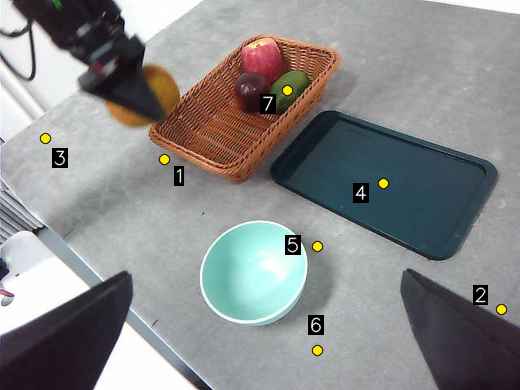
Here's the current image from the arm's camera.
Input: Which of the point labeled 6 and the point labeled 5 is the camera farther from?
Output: The point labeled 5.
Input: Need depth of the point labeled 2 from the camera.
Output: 37.2 centimeters.
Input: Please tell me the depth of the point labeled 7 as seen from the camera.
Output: 55.9 centimeters.
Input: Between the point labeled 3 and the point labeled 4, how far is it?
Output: 62.4 centimeters.
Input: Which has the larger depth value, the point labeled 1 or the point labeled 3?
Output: The point labeled 3.
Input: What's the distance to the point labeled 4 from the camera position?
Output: 48.9 centimeters.
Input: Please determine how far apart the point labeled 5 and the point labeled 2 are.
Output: 20.1 centimeters.
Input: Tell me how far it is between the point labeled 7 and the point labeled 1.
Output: 22.9 centimeters.
